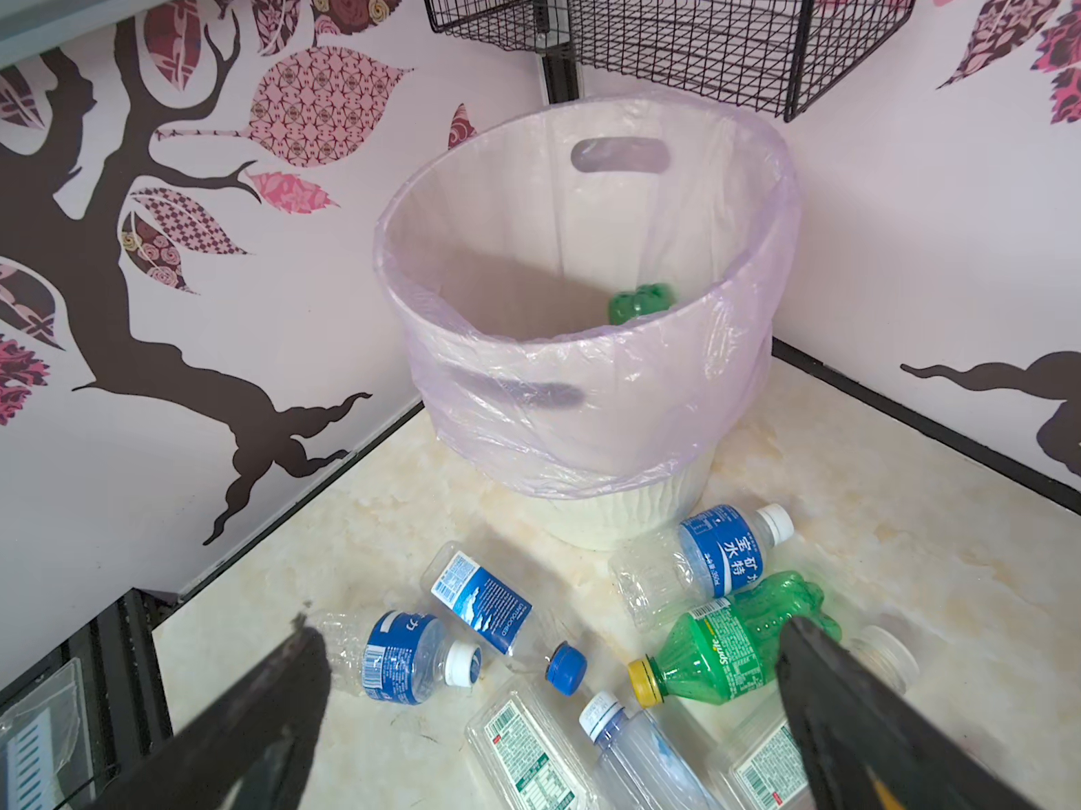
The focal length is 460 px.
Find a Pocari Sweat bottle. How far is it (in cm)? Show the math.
Position in the image: (522, 630)
Edges: (436, 556), (580, 682)
Size in the image = sqrt((580 - 436)^2 + (682 - 556)^2) = 191 px
Actual size ≈ 16.1 cm
Distance = focal length * actual size / size in the image = 460 * 16.1 / 191 = 38.8 cm
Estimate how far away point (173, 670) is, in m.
0.467
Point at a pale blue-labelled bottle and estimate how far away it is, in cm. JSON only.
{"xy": [646, 778], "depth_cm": 34.5}
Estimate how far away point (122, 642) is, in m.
0.492
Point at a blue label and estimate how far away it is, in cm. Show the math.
Position in the image: (719, 529)
Edges: (703, 558), (753, 535)
Size in the image = sqrt((753 - 703)^2 + (558 - 535)^2) = 55 px
Actual size ≈ 4.5 cm
Distance = focal length * actual size / size in the image = 460 * 4.5 / 55 = 37.6 cm
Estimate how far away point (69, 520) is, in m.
0.463
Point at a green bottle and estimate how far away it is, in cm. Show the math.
Position in the image: (715, 661)
Edges: (634, 689), (820, 606)
Size in the image = sqrt((820 - 634)^2 + (689 - 606)^2) = 204 px
Actual size ≈ 15.5 cm
Distance = focal length * actual size / size in the image = 460 * 15.5 / 204 = 35.0 cm
